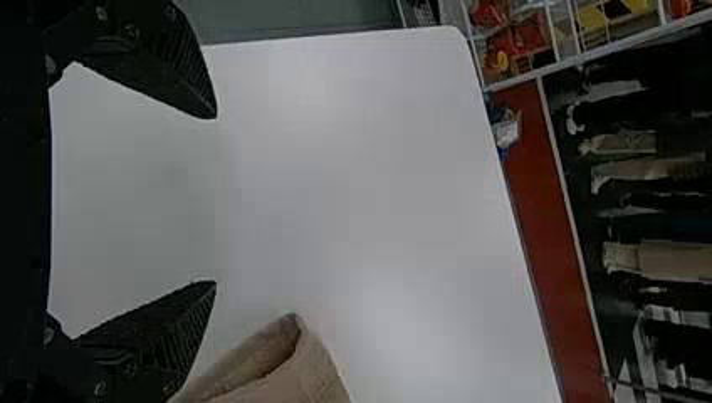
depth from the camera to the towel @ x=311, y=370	27 centimeters
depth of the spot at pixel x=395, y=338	37 centimeters
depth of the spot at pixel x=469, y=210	48 centimeters
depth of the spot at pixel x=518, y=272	55 centimeters
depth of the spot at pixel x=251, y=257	28 centimeters
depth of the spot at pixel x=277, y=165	30 centimeters
